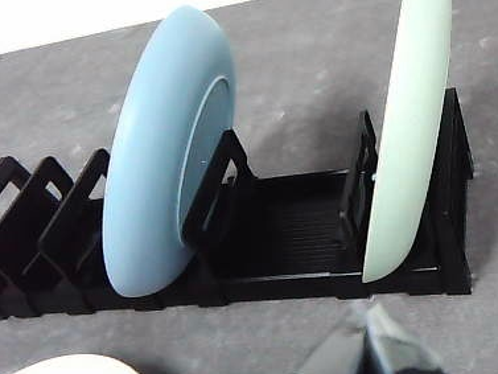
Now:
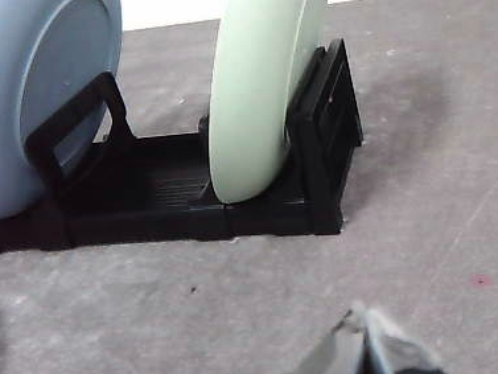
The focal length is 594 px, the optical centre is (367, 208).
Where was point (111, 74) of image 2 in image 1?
[232, 131]
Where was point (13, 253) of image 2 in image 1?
[175, 308]
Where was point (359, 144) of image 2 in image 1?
[472, 177]
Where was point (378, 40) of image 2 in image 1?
[467, 23]
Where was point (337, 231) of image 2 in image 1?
[468, 291]
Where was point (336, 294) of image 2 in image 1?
[479, 367]
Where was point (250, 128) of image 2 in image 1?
[399, 246]
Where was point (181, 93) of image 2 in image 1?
[280, 103]
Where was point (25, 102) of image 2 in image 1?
[181, 204]
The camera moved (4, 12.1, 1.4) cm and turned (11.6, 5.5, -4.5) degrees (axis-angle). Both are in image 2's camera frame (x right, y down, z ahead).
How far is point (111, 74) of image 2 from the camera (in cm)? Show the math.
Match in image 1: (232, 131)
Lens distortion: small
Corrected for the turn = (232, 131) rotated by (-11.6, -5.5, 4.5) degrees = (174, 238)
Shift in y = 238 - 74 = 164 px
Pixels from centre = 238 - 208 = 30 px
Depth = (focal length × move down - pixels from centre × move ahead) / shift = (594 × 12.1 - 30 × 1.4) / 164 = (7187.4 - 42) / 164 = 7145.4 / 164 = 43.6 cm
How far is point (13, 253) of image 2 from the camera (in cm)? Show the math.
Match in image 1: (175, 308)
Lens distortion: small
Corrected for the turn = (175, 308) rotated by (-11.6, -5.5, 4.5) degrees = (84, 425)
Shift in y = 425 - 253 = 172 px
Pixels from centre = 425 - 208 = 217 px
Depth = (focal length × move down - pixels from centre × move ahead) / shift = (594 × 12.1 - 217 × 1.4) / 172 = (7187.4 - 303.8) / 172 = 6883.6 / 172 = 40.0 cm
